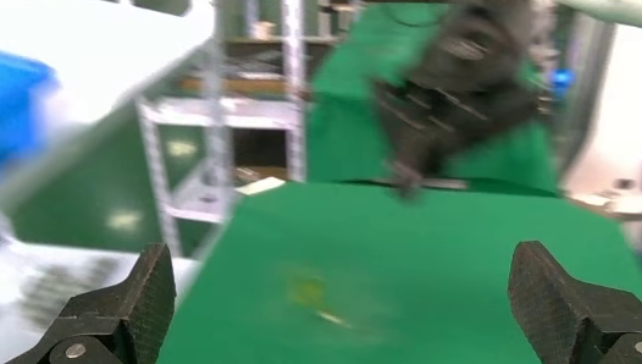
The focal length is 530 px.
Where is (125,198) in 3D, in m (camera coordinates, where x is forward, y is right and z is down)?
(2.324, -0.869, 0.074)

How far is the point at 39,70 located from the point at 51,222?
199.7cm

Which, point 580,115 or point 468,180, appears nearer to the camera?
point 468,180

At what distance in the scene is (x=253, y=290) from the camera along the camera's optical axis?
2.161 ft

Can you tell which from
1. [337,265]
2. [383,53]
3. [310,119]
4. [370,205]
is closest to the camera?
[337,265]

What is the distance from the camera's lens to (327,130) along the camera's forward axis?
1.37 meters

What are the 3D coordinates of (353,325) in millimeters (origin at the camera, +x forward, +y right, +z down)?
(603, 37, 166)

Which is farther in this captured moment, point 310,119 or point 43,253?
point 310,119

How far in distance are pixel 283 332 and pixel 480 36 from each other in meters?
0.38

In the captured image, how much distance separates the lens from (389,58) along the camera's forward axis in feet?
5.15

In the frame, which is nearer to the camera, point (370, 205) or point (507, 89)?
point (507, 89)

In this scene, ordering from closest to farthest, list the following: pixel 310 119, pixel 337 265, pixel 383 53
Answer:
pixel 337 265
pixel 310 119
pixel 383 53

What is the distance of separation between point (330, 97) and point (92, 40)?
2.469 feet

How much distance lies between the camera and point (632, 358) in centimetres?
10.0

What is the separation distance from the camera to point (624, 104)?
1693 millimetres

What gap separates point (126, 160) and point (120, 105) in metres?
2.32

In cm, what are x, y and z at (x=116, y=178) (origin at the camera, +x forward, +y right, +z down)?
(249.3, -97.1, -1.3)

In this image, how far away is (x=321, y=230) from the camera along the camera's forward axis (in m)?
0.78

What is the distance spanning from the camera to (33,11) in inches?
28.60

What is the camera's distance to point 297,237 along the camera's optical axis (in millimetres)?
760

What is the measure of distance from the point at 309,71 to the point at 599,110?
920 mm

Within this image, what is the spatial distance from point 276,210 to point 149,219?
4.896ft

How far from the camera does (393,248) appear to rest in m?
0.73
